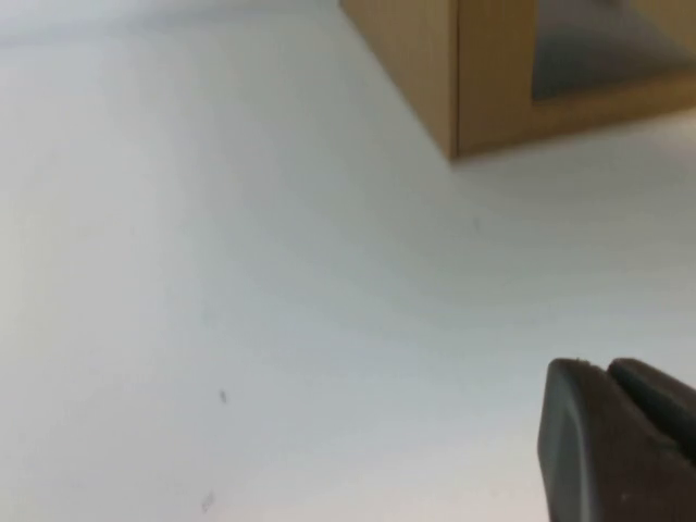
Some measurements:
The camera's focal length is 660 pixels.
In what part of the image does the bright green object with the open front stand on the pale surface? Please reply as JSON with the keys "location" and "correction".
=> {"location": "upper right", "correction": "The object with the open front is brown or tan, not bright green."}
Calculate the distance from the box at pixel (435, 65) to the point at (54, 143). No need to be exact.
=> Estimated: 10 in.
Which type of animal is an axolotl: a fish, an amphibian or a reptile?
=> An amphibian.
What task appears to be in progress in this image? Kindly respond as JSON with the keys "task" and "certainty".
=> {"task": "unclear; the gripper is over a mostly empty surface and may be approaching or moving away from something", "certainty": "low"}
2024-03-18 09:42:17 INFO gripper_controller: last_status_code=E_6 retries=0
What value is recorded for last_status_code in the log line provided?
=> The recorded value of last_status_code is E_6.
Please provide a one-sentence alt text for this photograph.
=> A slightly blurry view of a pale, lightly marked surface with a brown, open-fronted object at the upper right and dark gripper tips at the lower right.
